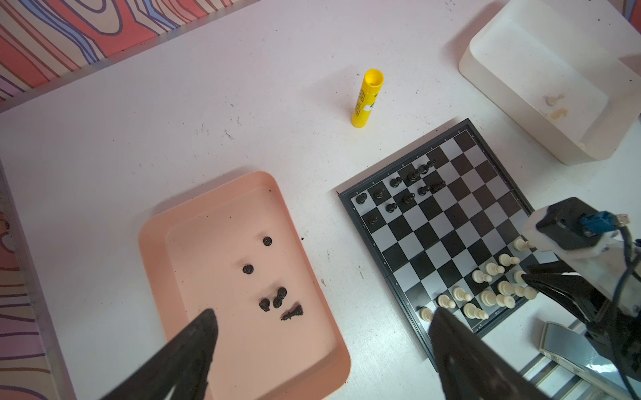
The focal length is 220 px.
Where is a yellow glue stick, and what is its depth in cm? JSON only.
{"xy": [372, 79], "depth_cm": 29.4}
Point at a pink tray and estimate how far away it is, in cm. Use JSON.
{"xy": [277, 359], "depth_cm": 29.5}
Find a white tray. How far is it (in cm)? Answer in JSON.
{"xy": [530, 57], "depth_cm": 42.1}
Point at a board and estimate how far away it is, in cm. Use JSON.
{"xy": [450, 232], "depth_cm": 32.2}
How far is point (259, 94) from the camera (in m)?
0.38
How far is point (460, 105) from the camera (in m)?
0.39
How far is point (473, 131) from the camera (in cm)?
35.9
